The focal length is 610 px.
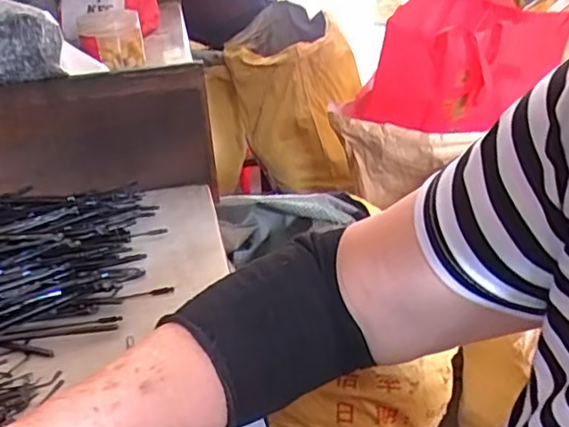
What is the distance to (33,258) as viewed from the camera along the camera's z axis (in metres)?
0.444

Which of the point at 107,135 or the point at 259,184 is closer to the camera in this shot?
the point at 107,135

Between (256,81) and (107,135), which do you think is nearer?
(107,135)

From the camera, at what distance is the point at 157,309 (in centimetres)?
44.0

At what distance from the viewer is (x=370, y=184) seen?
1.267 metres

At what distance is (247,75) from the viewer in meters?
1.624

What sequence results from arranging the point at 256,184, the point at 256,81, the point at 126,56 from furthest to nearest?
the point at 256,184
the point at 256,81
the point at 126,56

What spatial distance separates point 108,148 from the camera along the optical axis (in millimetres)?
596

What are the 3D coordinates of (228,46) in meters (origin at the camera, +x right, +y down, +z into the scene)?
(-0.163, -0.482, 1.795)

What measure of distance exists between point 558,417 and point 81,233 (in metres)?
0.360

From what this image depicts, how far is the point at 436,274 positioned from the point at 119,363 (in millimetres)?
158

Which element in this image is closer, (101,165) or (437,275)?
(437,275)

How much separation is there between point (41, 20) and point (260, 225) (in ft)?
1.579

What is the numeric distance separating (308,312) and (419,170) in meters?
0.870

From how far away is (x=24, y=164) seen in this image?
0.574m

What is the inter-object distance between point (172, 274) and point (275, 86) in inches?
47.12

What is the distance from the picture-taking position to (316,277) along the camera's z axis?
35.0cm

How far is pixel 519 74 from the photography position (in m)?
1.054

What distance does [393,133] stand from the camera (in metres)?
1.148

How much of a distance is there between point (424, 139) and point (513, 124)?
33.62 inches

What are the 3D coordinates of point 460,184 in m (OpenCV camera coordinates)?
(0.083, -0.014, 0.298)

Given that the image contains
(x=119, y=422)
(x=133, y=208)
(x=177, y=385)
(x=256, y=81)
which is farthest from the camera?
(x=256, y=81)

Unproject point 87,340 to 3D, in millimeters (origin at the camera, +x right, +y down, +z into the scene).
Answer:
(-133, 86, 403)
